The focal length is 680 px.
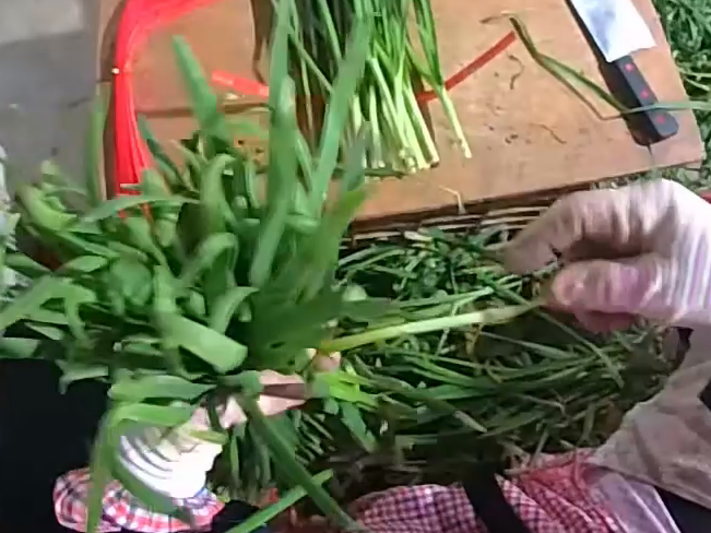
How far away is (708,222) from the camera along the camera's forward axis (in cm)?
28.1

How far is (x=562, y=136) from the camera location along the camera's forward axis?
0.63 meters

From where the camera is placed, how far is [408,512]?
0.58m

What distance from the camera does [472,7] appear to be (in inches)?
25.96

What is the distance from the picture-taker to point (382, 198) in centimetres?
62.2

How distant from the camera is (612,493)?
1.639 feet

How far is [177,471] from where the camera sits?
34.0 cm

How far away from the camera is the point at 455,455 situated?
68.0 cm

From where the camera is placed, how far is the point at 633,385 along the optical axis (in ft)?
2.18
